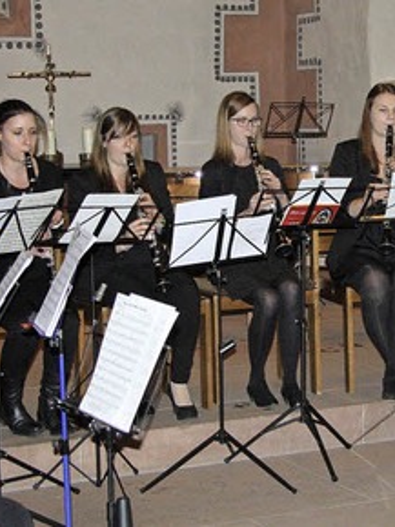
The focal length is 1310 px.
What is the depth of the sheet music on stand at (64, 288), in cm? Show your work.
Edge pixels: (88, 230), (39, 335)
Real size ~ 32.8 cm
Size in the image = sqrt((88 - 39)**2 + (335 - 230)**2) = 116 px
Distance from the camera = focal length * real size / size in the image = 1310 * 32.8 / 116 = 370.4 cm
